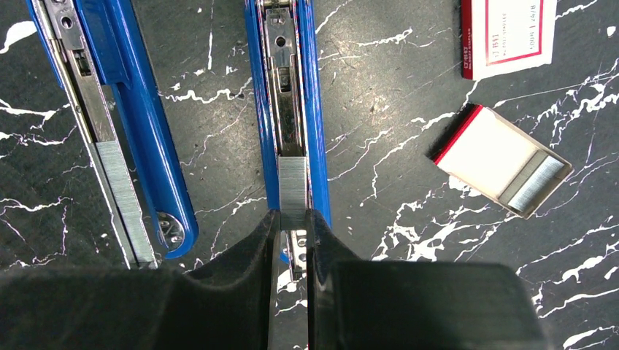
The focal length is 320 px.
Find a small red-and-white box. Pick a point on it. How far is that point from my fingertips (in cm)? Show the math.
Where the fingertips would meet: at (293, 215), depth ≈ 14.9 cm
Small red-and-white box: at (508, 27), depth ≈ 14.7 cm
Ahead = object depth − fingertip depth = 14.7 − 14.9 = -0.2 cm
Right of the fingertips ≈ 10.1 cm
Down from the fingertips ≈ -8.9 cm
Straight-line distance = √(ahead² + right² + down²) = √((-0.2)² + 10.1² + (-8.9)²) = 13.5 cm
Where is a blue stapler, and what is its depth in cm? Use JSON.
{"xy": [89, 32], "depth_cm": 12.6}
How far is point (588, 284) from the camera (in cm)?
22.6
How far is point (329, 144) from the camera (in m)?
0.18
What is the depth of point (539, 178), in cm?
18.2
